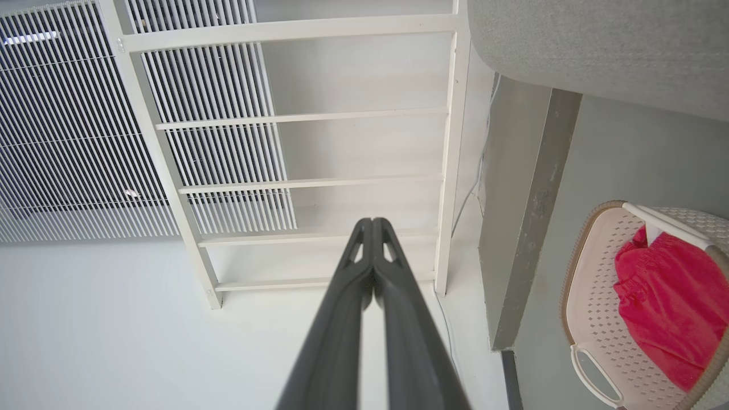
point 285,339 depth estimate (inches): 38.6
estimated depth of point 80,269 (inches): 42.4
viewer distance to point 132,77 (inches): 27.9
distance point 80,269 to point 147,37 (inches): 39.5
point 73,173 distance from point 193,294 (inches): 24.5
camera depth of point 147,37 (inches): 26.7
